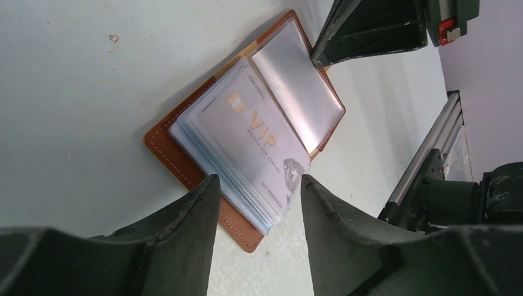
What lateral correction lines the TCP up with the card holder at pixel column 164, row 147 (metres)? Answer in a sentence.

The lateral move that lines the hand up with the card holder at pixel column 164, row 147 is 0.05 metres left.

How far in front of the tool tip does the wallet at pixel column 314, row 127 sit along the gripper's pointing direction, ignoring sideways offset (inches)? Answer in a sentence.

Projected onto the approach axis, the distance from the fingertips to the wallet at pixel column 314, row 127 comes to 3 inches.

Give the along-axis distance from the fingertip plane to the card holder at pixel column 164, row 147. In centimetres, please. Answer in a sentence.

Along the gripper's pointing direction, the card holder at pixel column 164, row 147 lies ahead of the fingertips by 1 centimetre.

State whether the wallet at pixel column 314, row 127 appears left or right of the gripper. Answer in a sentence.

In the photo, the wallet at pixel column 314, row 127 is found to the right of the gripper.

